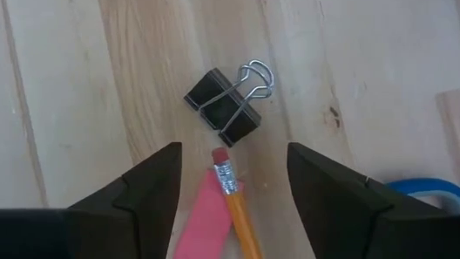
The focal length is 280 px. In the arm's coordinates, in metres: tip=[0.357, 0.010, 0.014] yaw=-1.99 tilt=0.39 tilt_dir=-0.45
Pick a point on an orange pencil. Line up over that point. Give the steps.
Orange pencil: at (223, 167)
Where the gripper would land: (230, 144)
Error right in the image ~ -0.003 m
Error up in the image ~ -0.010 m
Image right, in the arm's axes = (cos(yaw), sin(yaw)) = (cos(-1.99), sin(-1.99)) = (-0.407, -0.913)
Image up, in the arm's axes = (-sin(yaw), cos(yaw)) = (0.913, -0.407)
Move = error right * image right + error up * image up = -0.003 * (-0.407, -0.913) + (-0.010) * (0.913, -0.407) = (-0.008, 0.007) m
Goal = tip + move = (0.357, 0.010) + (-0.008, 0.007) = (0.349, 0.017) m
Length of the move = sqrt((-0.008)**2 + 0.007**2) = 0.011 m
Already lined up (within 0.02 m)? 0.011 < 0.02, so yes
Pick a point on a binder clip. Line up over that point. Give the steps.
Binder clip: at (213, 98)
Where the gripper would land: (230, 144)
Error right in the image ~ -0.008 m
Error up in the image ~ 0.022 m
Image right, in the arm's axes = (cos(yaw), sin(yaw)) = (cos(-1.99), sin(-1.99)) = (-0.407, -0.913)
Image up, in the arm's axes = (-sin(yaw), cos(yaw)) = (0.913, -0.407)
Move = error right * image right + error up * image up = -0.008 * (-0.407, -0.913) + 0.022 * (0.913, -0.407) = (0.023, -0.002) m
Goal = tip + move = (0.357, 0.010) + (0.023, -0.002) = (0.380, 0.008) m
Length of the move = sqrt(0.023**2 + (-0.002)**2) = 0.023 m
Already lined up (within 0.02 m)? 0.023 >= 0.02, so no
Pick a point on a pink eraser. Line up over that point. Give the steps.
Pink eraser: at (200, 244)
Where the gripper would land: (230, 144)
Error right in the image ~ -0.014 m
Error up in the image ~ -0.046 m
Image right, in the arm's axes = (cos(yaw), sin(yaw)) = (cos(-1.99), sin(-1.99)) = (-0.407, -0.913)
Image up, in the arm's axes = (-sin(yaw), cos(yaw)) = (0.913, -0.407)
Move = error right * image right + error up * image up = -0.014 * (-0.407, -0.913) + (-0.046) * (0.913, -0.407) = (-0.036, 0.032) m
Goal = tip + move = (0.357, 0.010) + (-0.036, 0.032) = (0.321, 0.042) m
Length of the move = sqrt((-0.036)**2 + 0.032**2) = 0.048 m
Already lined up (within 0.02 m)? 0.048 >= 0.02, so no
